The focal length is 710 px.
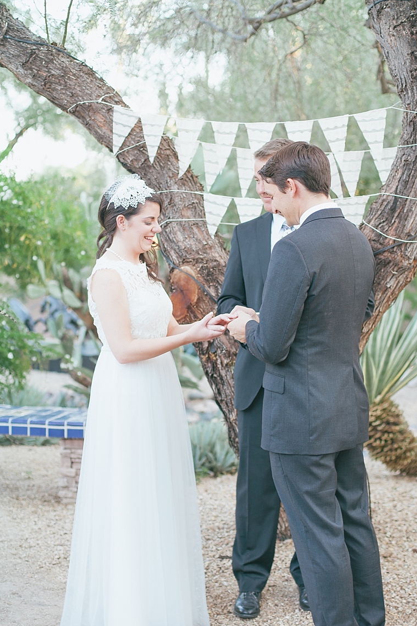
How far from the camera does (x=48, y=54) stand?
3.96 metres

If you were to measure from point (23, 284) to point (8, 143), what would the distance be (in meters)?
1.58

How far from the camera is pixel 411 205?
11.7 ft

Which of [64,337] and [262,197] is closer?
[262,197]

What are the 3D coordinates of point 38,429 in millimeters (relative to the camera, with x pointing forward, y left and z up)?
(5054, 1211, -831)

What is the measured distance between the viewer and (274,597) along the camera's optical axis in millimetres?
3457

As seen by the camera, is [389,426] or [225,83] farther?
[225,83]

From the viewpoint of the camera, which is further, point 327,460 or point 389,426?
point 389,426

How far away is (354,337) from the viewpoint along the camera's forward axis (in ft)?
8.36

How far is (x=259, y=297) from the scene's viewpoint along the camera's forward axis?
3147mm

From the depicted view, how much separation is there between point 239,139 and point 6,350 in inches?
154

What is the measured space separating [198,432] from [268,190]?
3.94 meters

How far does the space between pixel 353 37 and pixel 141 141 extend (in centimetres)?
252

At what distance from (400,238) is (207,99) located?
4.99m

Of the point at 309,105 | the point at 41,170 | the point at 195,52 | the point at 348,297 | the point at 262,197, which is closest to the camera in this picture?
the point at 348,297

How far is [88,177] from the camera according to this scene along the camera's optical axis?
1450 centimetres

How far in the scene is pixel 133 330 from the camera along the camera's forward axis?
116 inches

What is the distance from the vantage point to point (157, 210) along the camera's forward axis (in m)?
2.99

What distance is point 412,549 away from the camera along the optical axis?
162 inches

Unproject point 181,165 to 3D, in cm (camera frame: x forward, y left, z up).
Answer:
(385, 14, 80)

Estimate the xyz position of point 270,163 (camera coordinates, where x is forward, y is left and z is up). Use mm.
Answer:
(2545, -224, 536)

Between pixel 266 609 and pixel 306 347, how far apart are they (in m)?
1.52

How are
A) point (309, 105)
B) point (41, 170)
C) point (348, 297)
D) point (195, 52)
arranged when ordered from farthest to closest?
point (41, 170) → point (309, 105) → point (195, 52) → point (348, 297)
